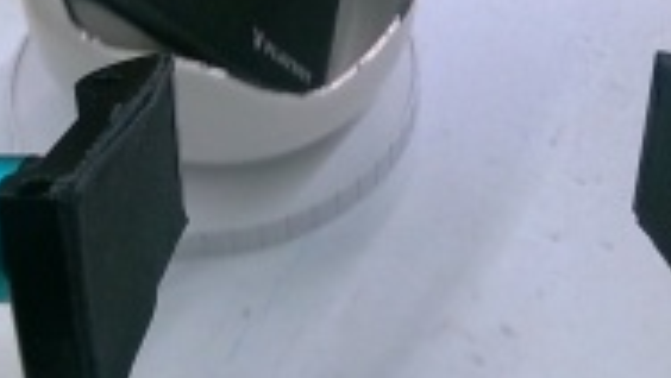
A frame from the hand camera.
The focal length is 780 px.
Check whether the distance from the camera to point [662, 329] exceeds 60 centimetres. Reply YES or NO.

NO

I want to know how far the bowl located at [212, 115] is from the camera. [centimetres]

roughly 23 centimetres

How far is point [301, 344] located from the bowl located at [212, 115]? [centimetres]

roughly 8 centimetres

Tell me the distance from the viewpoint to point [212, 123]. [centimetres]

roughly 24 centimetres

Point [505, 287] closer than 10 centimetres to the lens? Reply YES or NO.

NO

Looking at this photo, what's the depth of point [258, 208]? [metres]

roughly 0.28 metres

